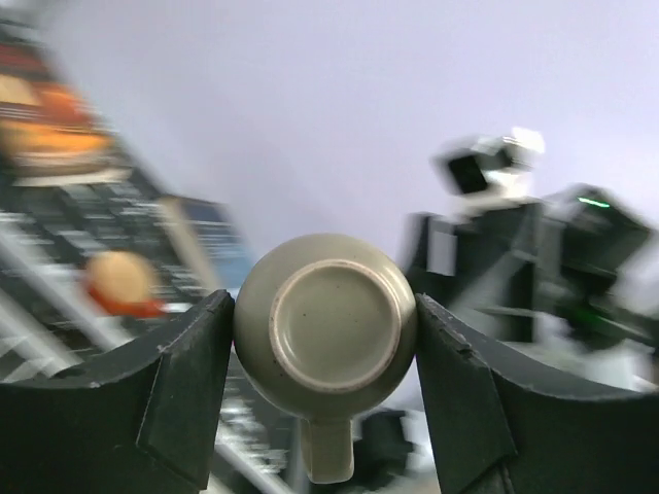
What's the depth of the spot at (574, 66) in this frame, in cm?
60.1cm
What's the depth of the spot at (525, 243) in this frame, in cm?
26.7cm
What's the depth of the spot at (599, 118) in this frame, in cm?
63.2cm
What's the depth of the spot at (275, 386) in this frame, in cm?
11.8cm
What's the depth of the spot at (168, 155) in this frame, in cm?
70.6cm
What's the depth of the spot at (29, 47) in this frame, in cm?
54.7cm
